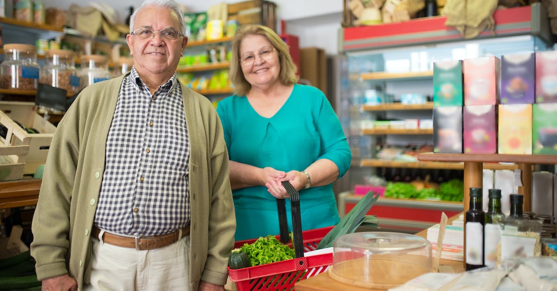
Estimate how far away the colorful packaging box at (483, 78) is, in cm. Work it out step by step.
Opposite edges: (481, 57), (481, 105)
True size ≈ 16.8 cm
Size in pixels = 105 - 57 = 48 px
Focal length ≈ 490 px
Depth = focal length · true size / size in pixels = 490 · 16.8 / 48 = 171.5 cm
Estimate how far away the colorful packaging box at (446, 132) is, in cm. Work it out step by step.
Opposite edges: (447, 106), (447, 153)
True size ≈ 16.5 cm
Size in pixels = 153 - 106 = 47 px
Depth = focal length · true size / size in pixels = 490 · 16.5 / 47 = 172.0 cm
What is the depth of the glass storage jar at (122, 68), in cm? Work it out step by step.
Opposite edges: (113, 65), (132, 65)
True size ≈ 13.9 cm
Size in pixels = 132 - 113 = 19 px
Depth = focal length · true size / size in pixels = 490 · 13.9 / 19 = 358.5 cm
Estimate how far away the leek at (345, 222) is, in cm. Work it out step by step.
Opposite edges: (374, 191), (316, 249)
True size ≈ 31.9 cm
Size in pixels = √((374 - 316)² + (249 - 191)²) = 82 px
Depth = focal length · true size / size in pixels = 490 · 31.9 / 82 = 190.6 cm
